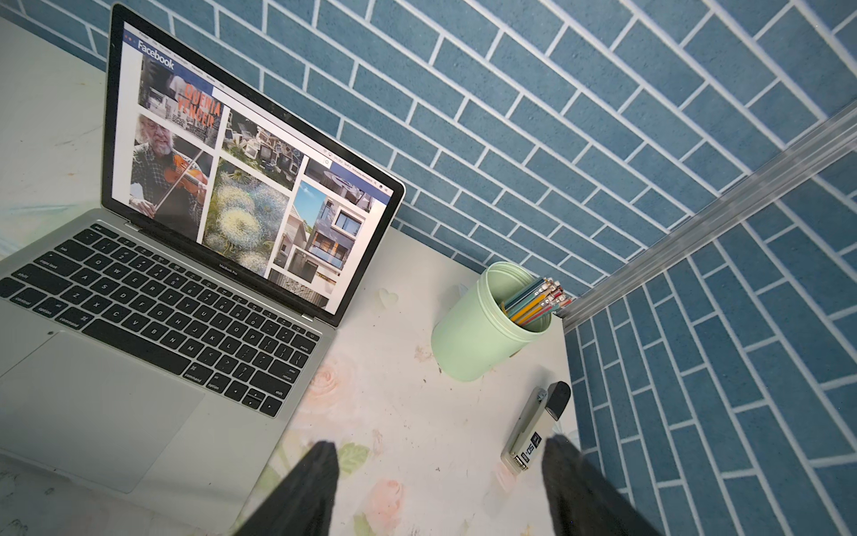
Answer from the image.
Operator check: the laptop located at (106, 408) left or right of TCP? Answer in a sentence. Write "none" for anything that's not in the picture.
For alignment with the laptop located at (106, 408), the direction of travel is left.

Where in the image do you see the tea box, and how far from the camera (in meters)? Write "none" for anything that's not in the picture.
none

